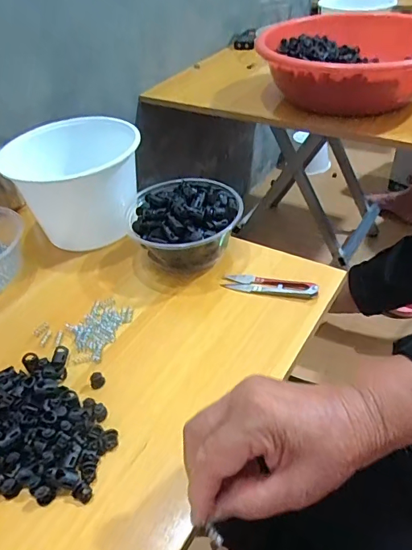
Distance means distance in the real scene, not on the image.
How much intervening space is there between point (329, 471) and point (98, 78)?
0.873 metres

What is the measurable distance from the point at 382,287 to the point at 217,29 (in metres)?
0.760

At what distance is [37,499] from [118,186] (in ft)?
1.131

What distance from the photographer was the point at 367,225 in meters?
1.304

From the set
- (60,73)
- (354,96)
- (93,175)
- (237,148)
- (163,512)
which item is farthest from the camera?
(237,148)

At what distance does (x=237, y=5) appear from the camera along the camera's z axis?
108.0 centimetres

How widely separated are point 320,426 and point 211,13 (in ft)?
3.586

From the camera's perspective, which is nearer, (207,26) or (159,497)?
(159,497)

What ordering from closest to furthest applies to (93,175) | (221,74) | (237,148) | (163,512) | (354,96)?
(163,512), (93,175), (354,96), (221,74), (237,148)

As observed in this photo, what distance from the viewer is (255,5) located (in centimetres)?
110.2

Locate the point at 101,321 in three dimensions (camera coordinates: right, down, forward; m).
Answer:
(-0.108, 0.048, 0.454)

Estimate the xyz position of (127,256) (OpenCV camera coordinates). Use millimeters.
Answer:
(-96, -23, 544)

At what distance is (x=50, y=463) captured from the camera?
1.116 feet

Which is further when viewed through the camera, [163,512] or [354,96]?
[354,96]

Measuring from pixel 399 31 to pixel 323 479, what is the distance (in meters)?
1.024

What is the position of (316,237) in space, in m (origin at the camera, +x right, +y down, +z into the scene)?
(0.340, -0.115, 1.361)

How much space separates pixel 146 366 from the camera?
16.22 inches

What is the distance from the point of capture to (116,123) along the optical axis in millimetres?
560

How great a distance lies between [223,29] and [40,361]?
101.1cm

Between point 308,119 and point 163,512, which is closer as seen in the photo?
point 163,512

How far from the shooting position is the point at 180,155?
1.275 meters

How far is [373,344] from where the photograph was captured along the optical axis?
106.3 cm

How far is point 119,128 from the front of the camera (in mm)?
551
